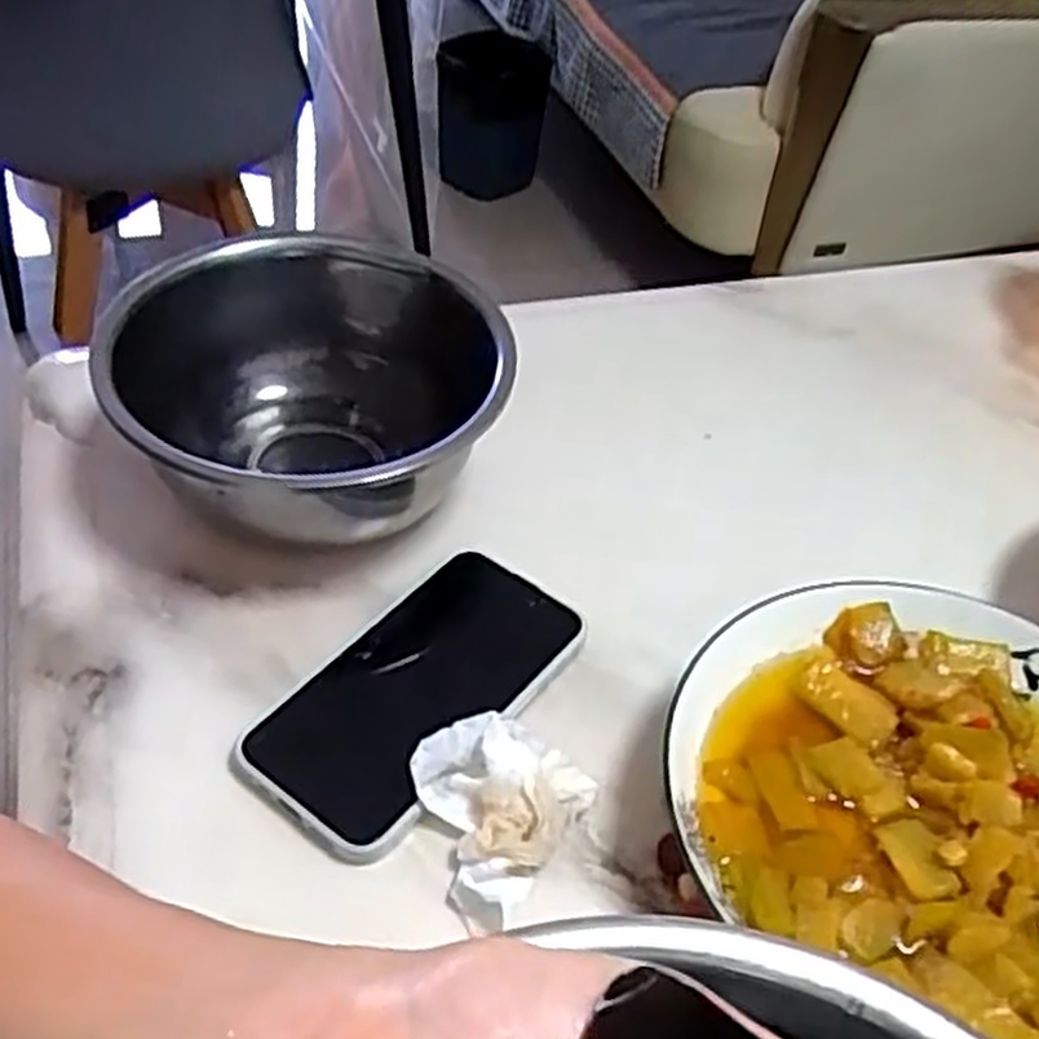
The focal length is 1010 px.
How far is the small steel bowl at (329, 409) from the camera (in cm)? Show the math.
Opposite edges: (89, 379), (515, 379)
Physical size: about 20.2 cm
Size in the image = 515 - 89 = 426 px
Depth = focal length * physical size / size in the image = 1010 * 20.2 / 426 = 47.9 cm
